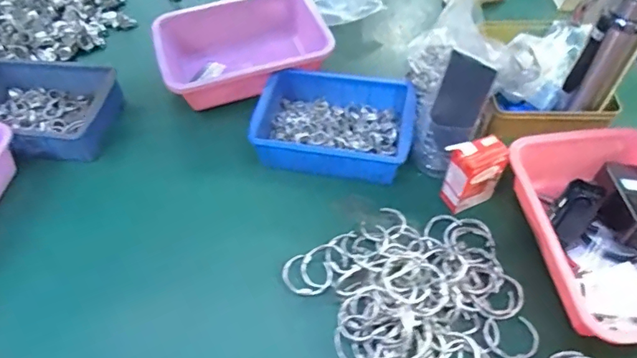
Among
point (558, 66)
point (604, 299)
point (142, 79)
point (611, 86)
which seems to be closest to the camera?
point (604, 299)

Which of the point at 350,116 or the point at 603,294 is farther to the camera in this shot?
the point at 350,116

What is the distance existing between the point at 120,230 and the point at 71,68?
0.320 m

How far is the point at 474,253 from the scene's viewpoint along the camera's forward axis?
62.7 cm

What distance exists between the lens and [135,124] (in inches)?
33.25

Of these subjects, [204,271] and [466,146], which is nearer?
[466,146]

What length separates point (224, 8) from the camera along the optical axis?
88.4cm

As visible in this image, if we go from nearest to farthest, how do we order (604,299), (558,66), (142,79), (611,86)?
1. (604,299)
2. (611,86)
3. (558,66)
4. (142,79)

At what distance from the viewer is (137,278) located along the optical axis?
2.312ft

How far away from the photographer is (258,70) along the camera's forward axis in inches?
30.24

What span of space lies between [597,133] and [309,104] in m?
0.454

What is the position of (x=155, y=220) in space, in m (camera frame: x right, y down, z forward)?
(-0.271, 0.070, 0.734)

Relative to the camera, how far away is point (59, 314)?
66.9 cm

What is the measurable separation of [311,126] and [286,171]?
0.088m

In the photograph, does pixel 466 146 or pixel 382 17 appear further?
pixel 382 17

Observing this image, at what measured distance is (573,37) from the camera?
0.796m

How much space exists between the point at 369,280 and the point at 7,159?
0.594m

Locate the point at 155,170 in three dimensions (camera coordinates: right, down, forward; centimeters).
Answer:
(-28.4, -1.4, 77.4)

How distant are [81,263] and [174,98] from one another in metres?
0.359

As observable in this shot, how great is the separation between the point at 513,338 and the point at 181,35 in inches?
29.45

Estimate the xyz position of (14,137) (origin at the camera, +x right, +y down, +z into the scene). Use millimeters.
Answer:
(-476, -64, 695)

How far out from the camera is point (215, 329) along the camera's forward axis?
2.495 ft

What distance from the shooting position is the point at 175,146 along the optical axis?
2.654 feet
